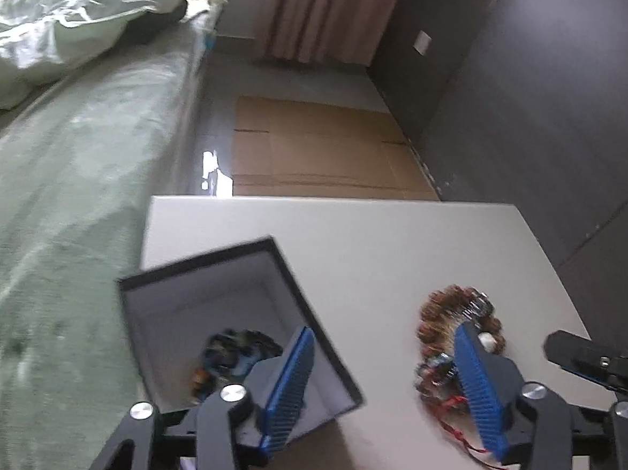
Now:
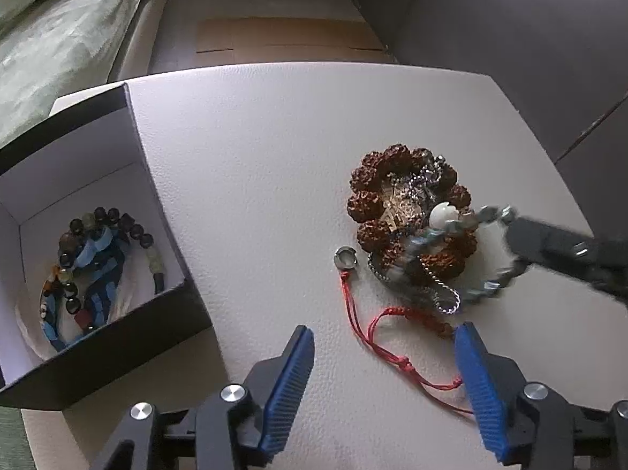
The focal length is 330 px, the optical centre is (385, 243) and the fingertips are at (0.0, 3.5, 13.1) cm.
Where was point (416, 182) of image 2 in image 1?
[467, 315]
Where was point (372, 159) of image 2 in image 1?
[436, 296]
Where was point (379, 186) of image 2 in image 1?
[441, 318]
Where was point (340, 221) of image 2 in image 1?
[413, 342]
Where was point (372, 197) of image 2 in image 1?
[437, 326]
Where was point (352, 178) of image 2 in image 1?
[422, 310]
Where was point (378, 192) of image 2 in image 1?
[440, 322]
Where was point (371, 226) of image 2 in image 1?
[434, 348]
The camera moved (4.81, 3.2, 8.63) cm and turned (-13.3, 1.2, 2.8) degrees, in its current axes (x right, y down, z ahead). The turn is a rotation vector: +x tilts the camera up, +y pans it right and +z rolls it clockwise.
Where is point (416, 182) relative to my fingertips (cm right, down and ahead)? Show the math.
In image 1: (467, 315)
Lens distortion: too large to triangulate
Estimated depth ~ 20.6 cm
Right of the camera = (x - centre x) * depth / focal length = (416 - 385) * 20.6 / 330 = 1.9 cm
Down from the camera = (y - centre y) * depth / focal length = (182 - 243) * 20.6 / 330 = -3.8 cm
Offset = (right, down, depth) - fingertips = (1.9, -3.8, 20.6) - (0.0, 3.5, 13.1) = (1.9, -7.3, 7.5) cm
Would the fingertips close on that exact spot? no
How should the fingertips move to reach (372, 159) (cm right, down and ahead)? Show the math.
In image 1: (436, 296)
Lens distortion: too large to triangulate
Estimated depth ~ 20.0 cm
Right of the camera ~ -0.8 cm
Down from the camera ~ -5.3 cm
Offset = (right, down, depth) - fingertips = (-0.8, -5.3, 20.0) - (0.0, 3.5, 13.1) = (-0.8, -8.8, 6.9) cm
Would the fingertips close on that exact spot? no
